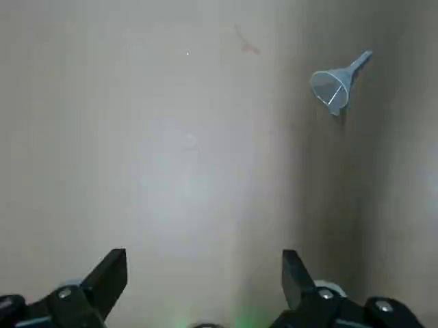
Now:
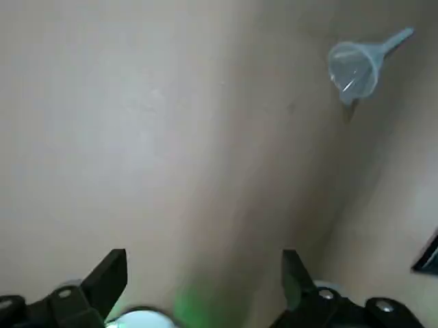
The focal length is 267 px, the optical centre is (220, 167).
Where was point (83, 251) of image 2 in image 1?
[145, 271]
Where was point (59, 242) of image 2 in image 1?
hidden
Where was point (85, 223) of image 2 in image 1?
[145, 245]
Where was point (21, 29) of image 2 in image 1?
[96, 108]
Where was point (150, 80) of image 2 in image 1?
[181, 125]
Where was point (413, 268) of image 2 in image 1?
out of view
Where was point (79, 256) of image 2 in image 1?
[142, 277]
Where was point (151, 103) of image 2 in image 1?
[184, 142]
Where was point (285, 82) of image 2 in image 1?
[281, 108]
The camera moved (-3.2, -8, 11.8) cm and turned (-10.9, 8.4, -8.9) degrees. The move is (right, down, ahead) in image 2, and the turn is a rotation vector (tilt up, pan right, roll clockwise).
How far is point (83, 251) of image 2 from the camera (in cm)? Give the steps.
In image 1: (145, 271)
Lens distortion: small
With the camera's turn undone = (145, 271) rotated by (10.9, -8.4, 8.9) degrees = (94, 204)
Disparity in y = 204 - 251 = -47 px
Pixels from centre = 204 - 167 = 37 px
Depth = (focal length * move down - pixels from centre * move ahead) / disparity = (267 * (-8) - 37 * 11.8) / (-47) = (-2136 - 436.6) / (-47) = -2572.6 / (-47) = 54.7 cm
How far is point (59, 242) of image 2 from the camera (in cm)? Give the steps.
In image 1: hidden, so can't triangulate
Depth by eye: about 54.6 cm
